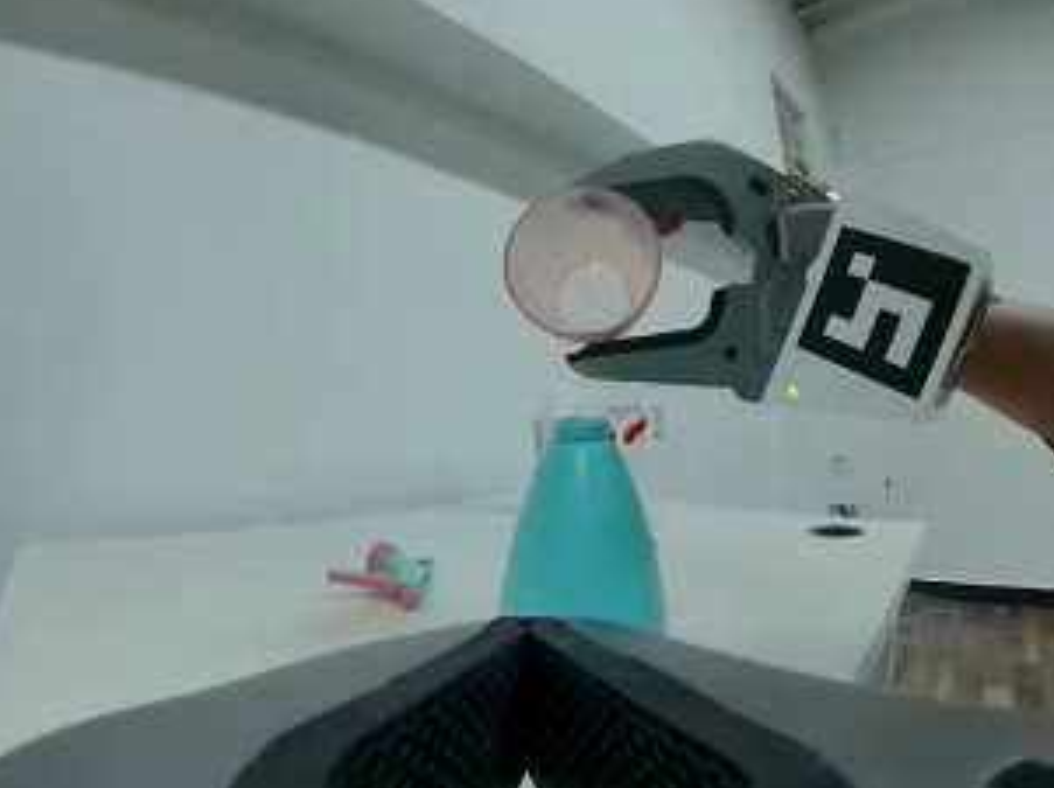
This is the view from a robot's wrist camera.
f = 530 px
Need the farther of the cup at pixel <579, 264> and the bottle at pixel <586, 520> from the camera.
Probably the cup.
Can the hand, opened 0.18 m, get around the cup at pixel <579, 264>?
Yes
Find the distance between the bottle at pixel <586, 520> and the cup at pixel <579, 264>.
Just about 12.8 cm.
